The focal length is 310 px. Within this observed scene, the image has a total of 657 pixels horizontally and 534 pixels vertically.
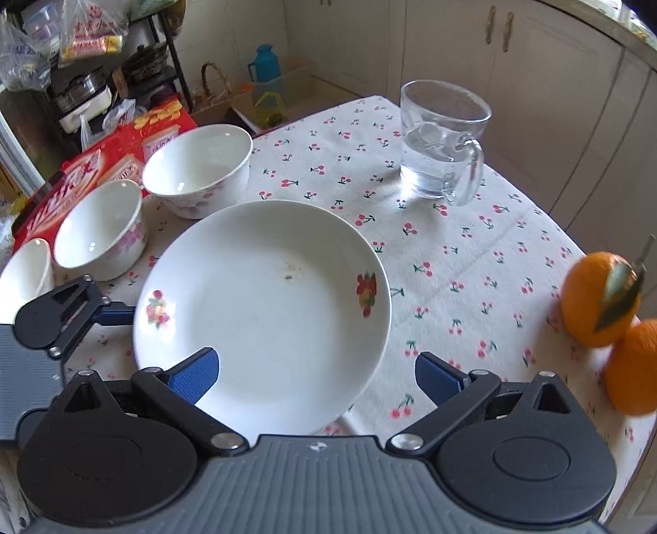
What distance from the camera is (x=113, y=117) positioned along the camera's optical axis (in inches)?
27.29

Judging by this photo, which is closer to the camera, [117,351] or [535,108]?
[117,351]

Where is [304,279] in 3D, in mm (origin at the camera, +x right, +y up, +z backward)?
(-11, 3, -237)

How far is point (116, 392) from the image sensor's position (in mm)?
76

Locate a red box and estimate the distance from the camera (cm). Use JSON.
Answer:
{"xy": [82, 180], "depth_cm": 39.8}

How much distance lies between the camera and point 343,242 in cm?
21.9

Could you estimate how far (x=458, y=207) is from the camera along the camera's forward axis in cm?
26.8

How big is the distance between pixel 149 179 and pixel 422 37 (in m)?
1.055

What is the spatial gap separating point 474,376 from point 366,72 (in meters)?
1.397

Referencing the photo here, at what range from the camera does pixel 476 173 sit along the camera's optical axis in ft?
0.660

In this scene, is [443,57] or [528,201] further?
[443,57]

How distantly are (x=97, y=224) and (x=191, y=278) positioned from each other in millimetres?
147

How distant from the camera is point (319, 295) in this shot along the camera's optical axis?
230 millimetres

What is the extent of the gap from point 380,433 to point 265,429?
7.4 cm

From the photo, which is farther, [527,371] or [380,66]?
[380,66]

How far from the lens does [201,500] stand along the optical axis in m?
0.036

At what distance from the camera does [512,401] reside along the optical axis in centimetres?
7.5

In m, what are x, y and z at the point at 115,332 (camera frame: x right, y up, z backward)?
(-0.177, -0.044, -0.222)
